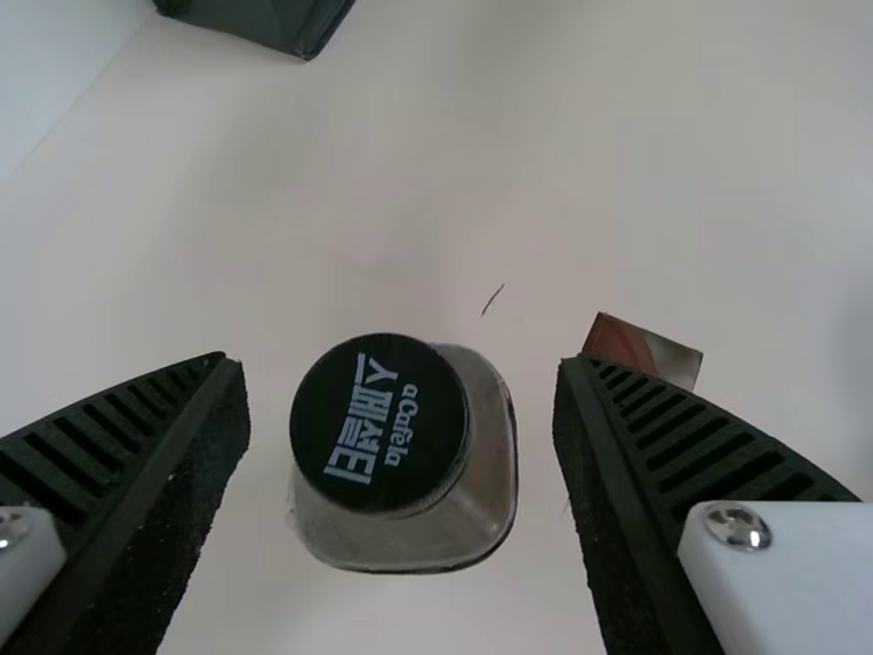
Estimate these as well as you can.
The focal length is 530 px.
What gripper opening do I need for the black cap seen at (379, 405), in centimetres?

3.7

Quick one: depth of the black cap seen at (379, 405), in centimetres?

11.3

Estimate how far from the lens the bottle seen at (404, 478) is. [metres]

0.108

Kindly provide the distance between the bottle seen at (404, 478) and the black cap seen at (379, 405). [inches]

0.6

